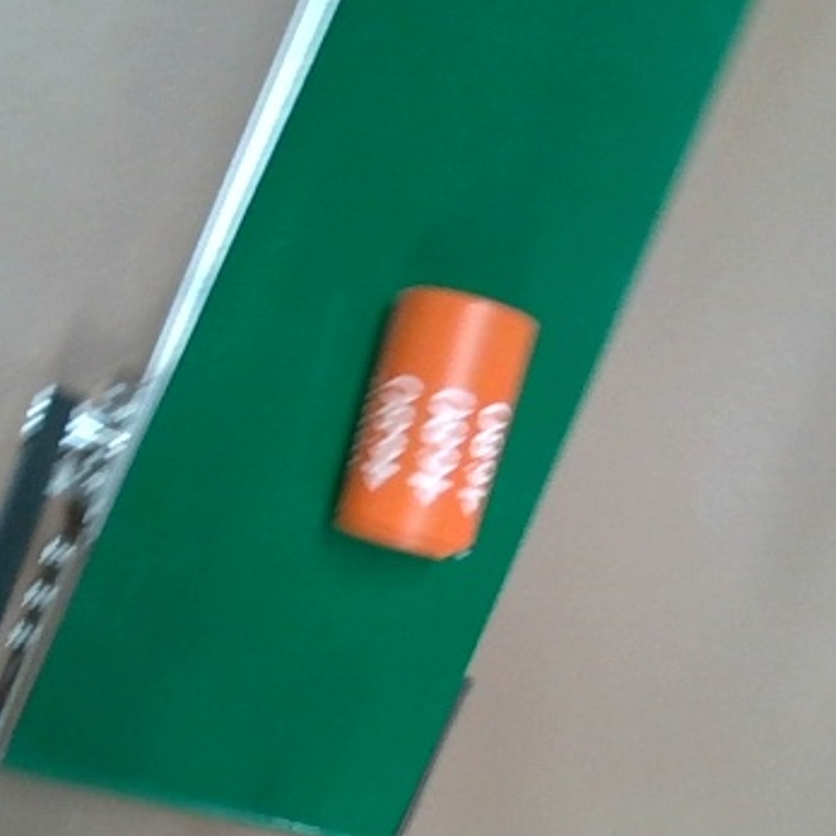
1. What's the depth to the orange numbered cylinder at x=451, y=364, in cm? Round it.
30 cm
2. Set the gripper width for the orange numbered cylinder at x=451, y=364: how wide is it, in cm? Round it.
5 cm
